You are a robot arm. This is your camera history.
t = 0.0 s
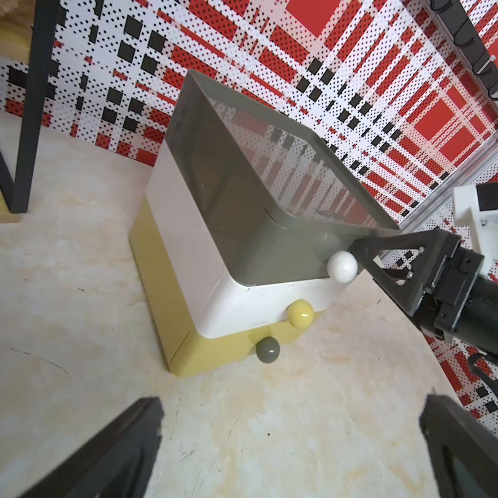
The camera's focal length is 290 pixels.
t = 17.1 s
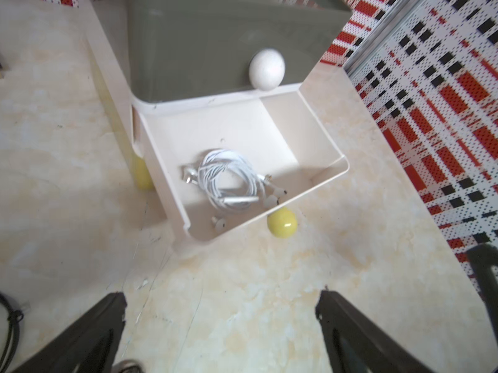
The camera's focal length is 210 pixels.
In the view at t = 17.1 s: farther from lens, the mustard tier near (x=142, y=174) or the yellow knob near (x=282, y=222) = The mustard tier.
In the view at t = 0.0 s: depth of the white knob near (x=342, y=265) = 10.2 in.
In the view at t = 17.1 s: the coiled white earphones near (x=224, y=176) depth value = 9.2 in.
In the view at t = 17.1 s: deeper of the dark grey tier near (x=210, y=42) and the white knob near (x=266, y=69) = The white knob.
